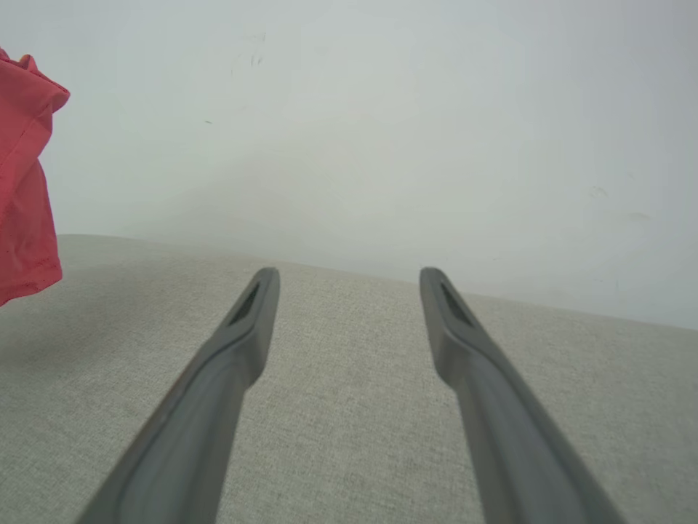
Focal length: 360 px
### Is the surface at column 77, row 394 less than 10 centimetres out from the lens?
No

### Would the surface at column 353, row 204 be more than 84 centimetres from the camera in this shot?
No

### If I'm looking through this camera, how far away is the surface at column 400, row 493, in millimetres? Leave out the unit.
194

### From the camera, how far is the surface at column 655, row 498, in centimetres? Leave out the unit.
19.0

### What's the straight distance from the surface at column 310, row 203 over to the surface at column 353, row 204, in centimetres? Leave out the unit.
7.6

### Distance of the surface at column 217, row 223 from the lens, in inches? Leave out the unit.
26.5

